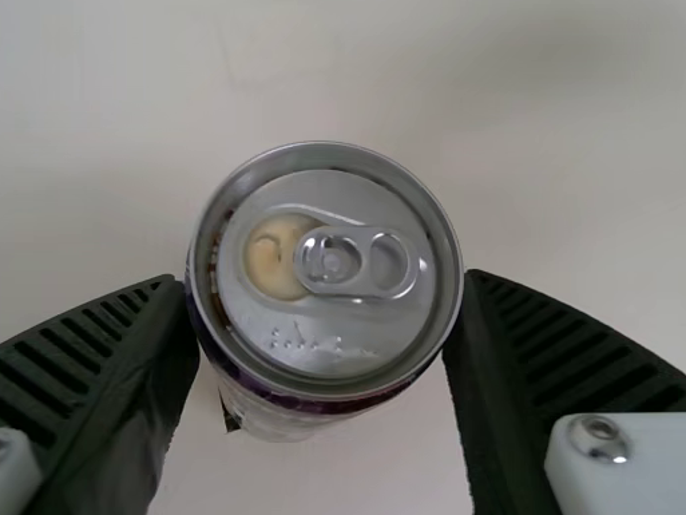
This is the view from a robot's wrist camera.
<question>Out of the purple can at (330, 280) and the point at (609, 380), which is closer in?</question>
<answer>Pretty sure it's the point at (609, 380).</answer>
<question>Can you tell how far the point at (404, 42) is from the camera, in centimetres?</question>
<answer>Its depth is about 32.8 centimetres.</answer>
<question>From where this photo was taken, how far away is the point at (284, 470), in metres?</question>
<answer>Roughly 0.234 metres from the viewpoint.</answer>
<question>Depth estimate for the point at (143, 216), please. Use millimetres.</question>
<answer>Its depth is about 260 millimetres.</answer>
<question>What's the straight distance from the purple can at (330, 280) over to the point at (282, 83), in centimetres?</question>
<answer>approx 22.4 centimetres</answer>
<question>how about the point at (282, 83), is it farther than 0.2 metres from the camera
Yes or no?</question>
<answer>yes</answer>
